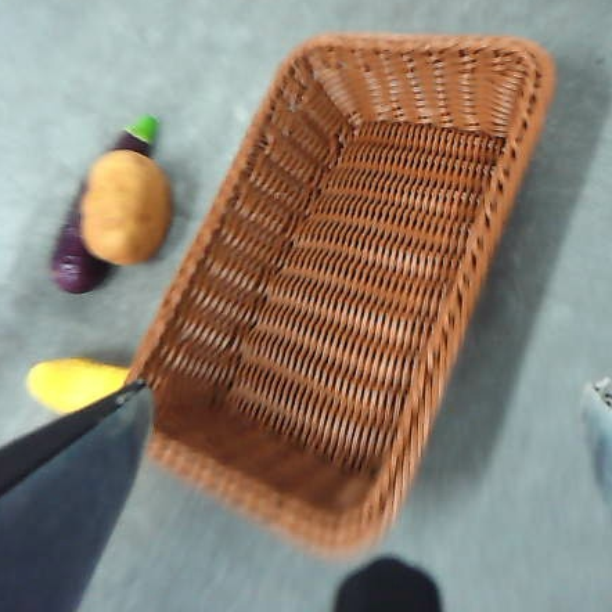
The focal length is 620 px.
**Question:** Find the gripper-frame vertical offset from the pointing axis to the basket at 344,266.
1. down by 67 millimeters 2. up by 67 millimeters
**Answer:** 1

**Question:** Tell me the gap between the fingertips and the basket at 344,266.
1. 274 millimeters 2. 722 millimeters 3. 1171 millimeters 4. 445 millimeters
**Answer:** 1

